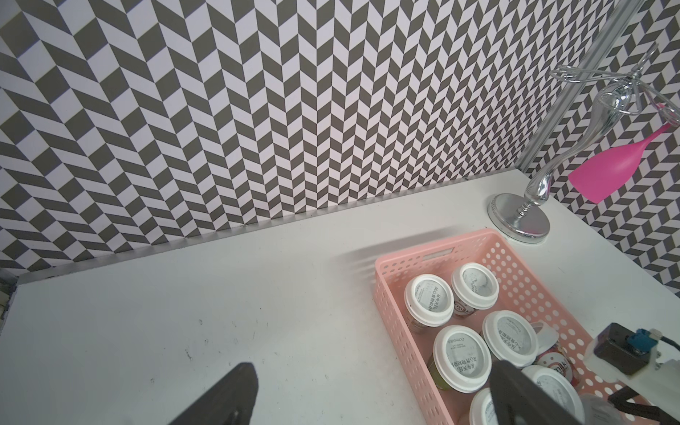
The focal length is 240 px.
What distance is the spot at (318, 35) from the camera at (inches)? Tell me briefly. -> About 14.0 inches from the camera.
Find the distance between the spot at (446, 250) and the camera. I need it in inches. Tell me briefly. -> About 17.2 inches from the camera.
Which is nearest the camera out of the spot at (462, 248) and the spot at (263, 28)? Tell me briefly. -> Closer: the spot at (263, 28)
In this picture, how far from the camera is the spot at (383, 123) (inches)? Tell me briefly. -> Somewhere near 19.1 inches.
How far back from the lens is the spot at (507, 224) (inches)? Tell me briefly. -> Around 21.6 inches.
